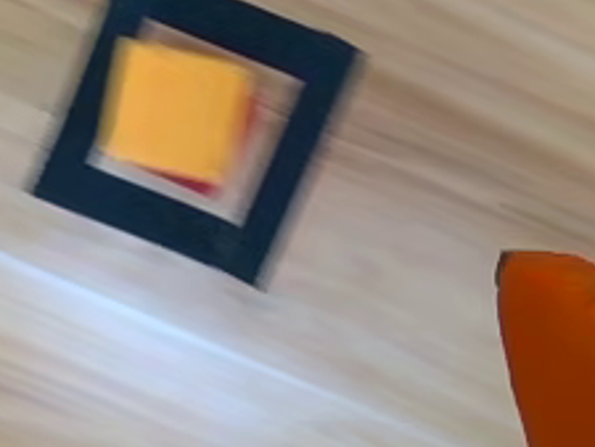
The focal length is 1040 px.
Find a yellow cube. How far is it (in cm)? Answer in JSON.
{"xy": [175, 109], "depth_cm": 33.0}
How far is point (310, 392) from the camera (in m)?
0.42
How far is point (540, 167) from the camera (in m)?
0.40
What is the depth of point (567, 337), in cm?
12.4
